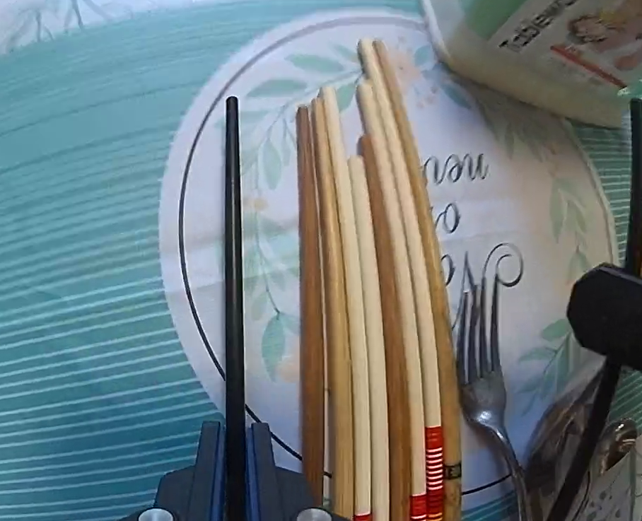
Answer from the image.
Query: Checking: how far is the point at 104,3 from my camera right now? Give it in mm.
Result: about 155 millimeters
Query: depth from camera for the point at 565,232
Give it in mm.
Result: about 187 millimeters
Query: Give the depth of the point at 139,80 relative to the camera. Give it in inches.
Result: about 5.9 inches
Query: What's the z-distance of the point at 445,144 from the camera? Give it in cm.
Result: about 17.7 centimeters
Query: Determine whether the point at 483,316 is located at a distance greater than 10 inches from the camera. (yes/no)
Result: no
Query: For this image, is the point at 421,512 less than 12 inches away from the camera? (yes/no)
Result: yes
